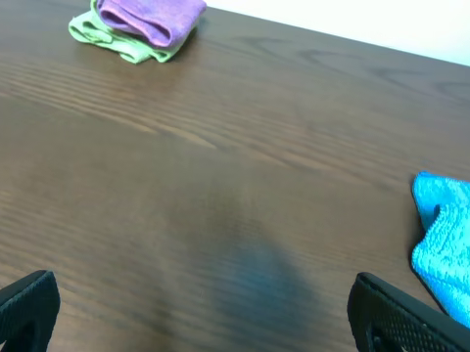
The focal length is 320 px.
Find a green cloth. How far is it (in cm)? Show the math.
Position in the image: (91, 32)
Endpoints: (78, 16), (168, 59)
Size in the image = sqrt((168 - 78)^2 + (59 - 16)^2) = 100 px
Physical size ≈ 12.5 cm
Distance = focal length * physical size / size in the image = 320 * 12.5 / 100 = 40.0 cm
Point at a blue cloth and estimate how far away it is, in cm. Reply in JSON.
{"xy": [463, 252], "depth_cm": 24.9}
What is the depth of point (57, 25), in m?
0.44
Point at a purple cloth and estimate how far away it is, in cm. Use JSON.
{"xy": [161, 20], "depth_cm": 37.3}
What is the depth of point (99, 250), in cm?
22.9
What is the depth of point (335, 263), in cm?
24.8
